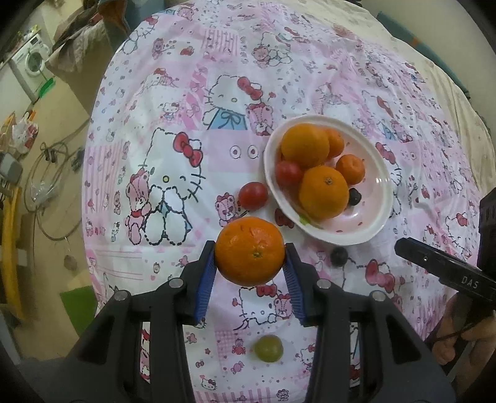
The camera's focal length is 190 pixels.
Would you advise leaving a bigger empty area for the red tomato located at (254, 195) than for the plate located at (359, 223) on a desk?
[a] no
[b] yes
a

Would a positive result for the width of the mandarin located at (248, 252) minus the width of the plate located at (359, 223) indicate a calculation mistake?
[a] no
[b] yes
b

Which is nearer to bumping into the top border of the picture: the mandarin located at (248, 252) or the green grape located at (267, 347)?
[a] the green grape
[b] the mandarin
b

